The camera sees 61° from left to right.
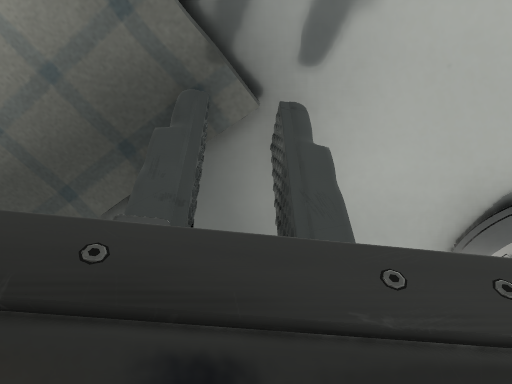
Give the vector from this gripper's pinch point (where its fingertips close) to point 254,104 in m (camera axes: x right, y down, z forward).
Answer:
(0.005, -0.009, 0.018)

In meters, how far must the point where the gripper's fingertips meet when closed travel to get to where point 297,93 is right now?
0.034

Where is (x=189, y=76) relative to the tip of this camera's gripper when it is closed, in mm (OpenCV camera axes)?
(-22, -20, 15)

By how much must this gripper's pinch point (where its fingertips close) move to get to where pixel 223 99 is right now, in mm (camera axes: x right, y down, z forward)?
(-8, -12, 18)

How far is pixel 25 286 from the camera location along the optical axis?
0.064 metres

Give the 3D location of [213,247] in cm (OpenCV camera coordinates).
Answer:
(-0.7, 1.0, 7.5)

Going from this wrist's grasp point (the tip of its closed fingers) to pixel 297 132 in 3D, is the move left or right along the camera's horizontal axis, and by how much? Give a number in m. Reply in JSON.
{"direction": "right", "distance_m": 0.019}

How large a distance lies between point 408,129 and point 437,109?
0.014m

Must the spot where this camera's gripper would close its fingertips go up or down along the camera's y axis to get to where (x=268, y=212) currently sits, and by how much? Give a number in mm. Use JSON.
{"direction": "down", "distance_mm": 37}

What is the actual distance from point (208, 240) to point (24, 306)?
30 mm

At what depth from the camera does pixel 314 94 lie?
182 mm

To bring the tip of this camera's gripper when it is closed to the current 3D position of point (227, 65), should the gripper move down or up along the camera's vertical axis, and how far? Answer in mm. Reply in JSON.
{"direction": "up", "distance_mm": 23}

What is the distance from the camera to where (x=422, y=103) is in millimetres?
182

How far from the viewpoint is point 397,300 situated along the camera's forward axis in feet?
0.234

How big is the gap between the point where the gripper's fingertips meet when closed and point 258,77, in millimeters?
28

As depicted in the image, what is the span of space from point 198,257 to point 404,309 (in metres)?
0.035

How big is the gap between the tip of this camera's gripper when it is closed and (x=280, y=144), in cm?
3.0

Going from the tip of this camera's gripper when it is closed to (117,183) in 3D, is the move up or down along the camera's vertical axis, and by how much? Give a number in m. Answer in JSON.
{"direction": "down", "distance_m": 0.023}

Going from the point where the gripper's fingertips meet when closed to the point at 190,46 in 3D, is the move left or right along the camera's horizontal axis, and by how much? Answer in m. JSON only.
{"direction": "left", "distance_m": 0.020}

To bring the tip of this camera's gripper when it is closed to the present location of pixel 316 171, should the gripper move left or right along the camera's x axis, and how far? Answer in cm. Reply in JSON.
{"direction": "right", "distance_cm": 2.2}
